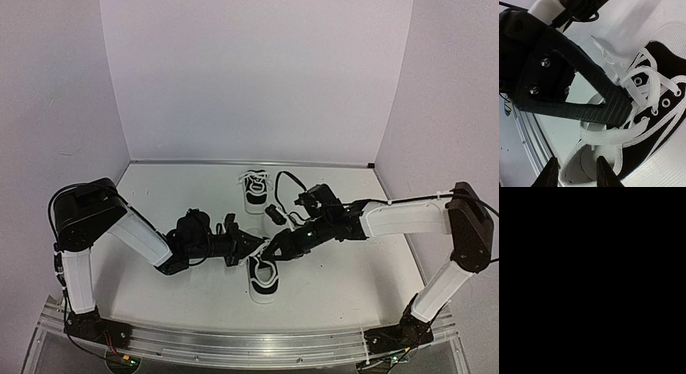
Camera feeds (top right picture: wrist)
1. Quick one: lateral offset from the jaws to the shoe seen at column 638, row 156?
5.8 centimetres to the right
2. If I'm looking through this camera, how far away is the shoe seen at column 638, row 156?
11.3 centimetres
